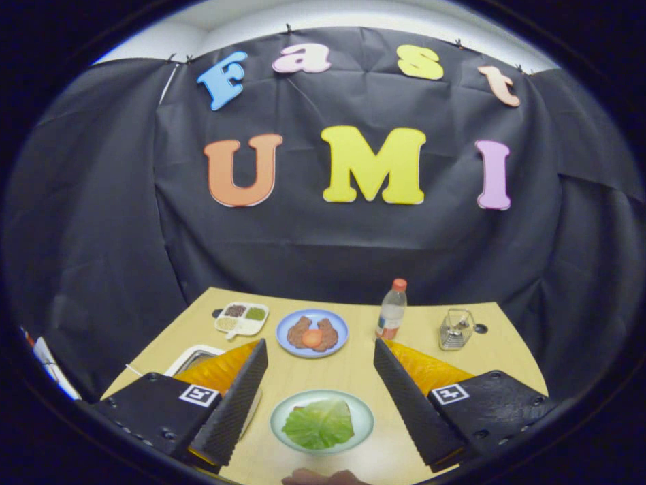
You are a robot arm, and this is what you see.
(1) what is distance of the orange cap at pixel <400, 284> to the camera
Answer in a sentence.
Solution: The orange cap at pixel <400, 284> appears at a camera distance of 18.3 inches.
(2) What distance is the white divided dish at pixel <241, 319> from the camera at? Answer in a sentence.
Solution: The distance from the camera to the white divided dish at pixel <241, 319> is 24.3 inches.
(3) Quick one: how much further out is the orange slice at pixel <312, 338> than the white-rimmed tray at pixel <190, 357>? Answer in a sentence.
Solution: From the camera, the orange slice at pixel <312, 338> is more distant than the white-rimmed tray at pixel <190, 357> by 9.4 inches.
